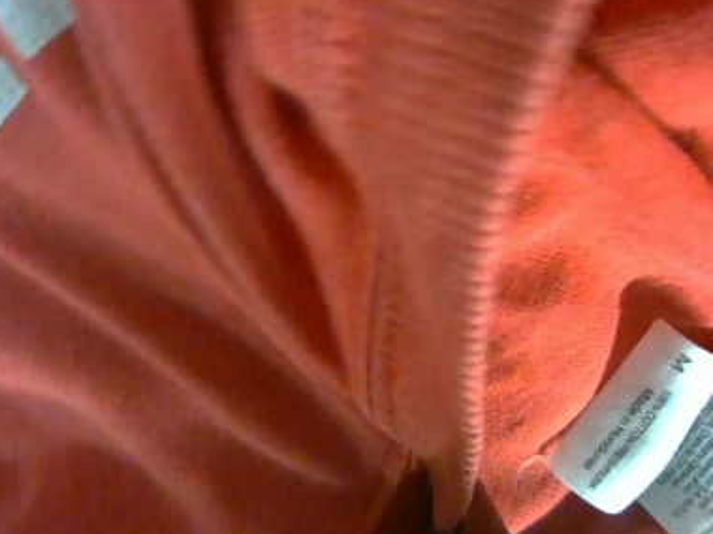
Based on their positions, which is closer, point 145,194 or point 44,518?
point 145,194

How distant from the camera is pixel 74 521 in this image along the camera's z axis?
113 millimetres

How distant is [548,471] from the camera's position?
0.107m

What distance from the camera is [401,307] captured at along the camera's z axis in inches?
3.33

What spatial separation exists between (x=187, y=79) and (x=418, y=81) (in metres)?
0.029

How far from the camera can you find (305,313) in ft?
0.295

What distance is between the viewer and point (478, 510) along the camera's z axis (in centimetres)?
7.6

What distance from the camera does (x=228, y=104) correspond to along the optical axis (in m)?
0.081

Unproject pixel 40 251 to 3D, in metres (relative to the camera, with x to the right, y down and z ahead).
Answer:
(-0.046, -0.002, 0.096)

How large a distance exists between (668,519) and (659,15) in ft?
0.286

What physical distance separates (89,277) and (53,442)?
34 mm

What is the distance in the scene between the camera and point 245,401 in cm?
10.1

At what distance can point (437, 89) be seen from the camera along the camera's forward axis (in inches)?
2.82

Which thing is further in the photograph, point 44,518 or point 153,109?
point 44,518

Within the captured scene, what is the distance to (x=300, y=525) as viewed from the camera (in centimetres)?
10.6

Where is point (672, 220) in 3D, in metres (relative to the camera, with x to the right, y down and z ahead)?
(0.048, -0.007, 0.087)

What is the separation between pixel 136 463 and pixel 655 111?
101 mm

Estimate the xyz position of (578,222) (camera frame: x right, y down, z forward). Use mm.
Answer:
(34, -7, 90)

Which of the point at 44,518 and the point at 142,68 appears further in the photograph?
the point at 44,518

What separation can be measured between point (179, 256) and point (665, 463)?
0.088 meters

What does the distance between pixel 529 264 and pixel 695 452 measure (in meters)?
0.048
